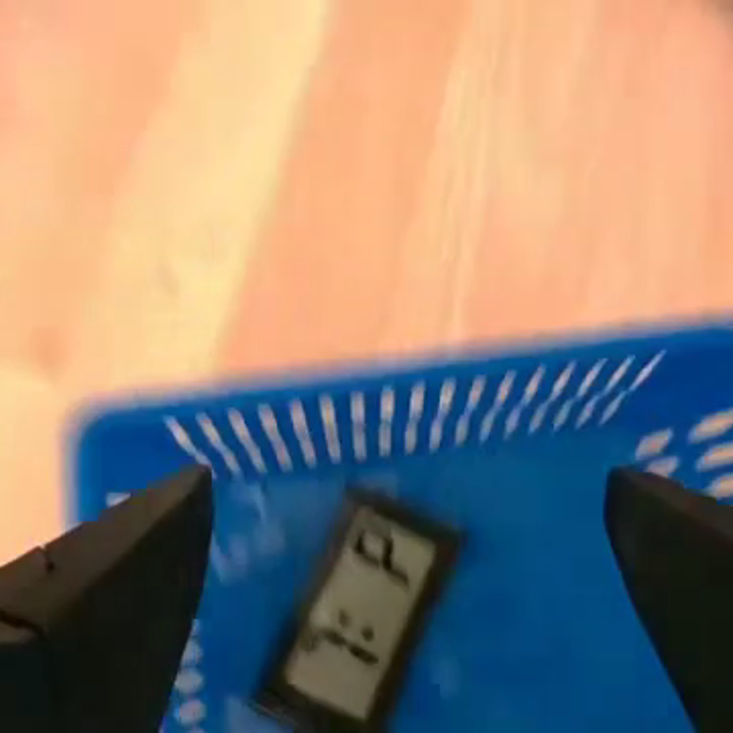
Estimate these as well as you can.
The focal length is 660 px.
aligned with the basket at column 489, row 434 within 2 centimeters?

No

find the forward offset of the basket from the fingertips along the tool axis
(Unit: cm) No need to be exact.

Roughly 8 centimeters

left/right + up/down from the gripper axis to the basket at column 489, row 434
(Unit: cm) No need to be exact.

3 centimeters right, 3 centimeters down

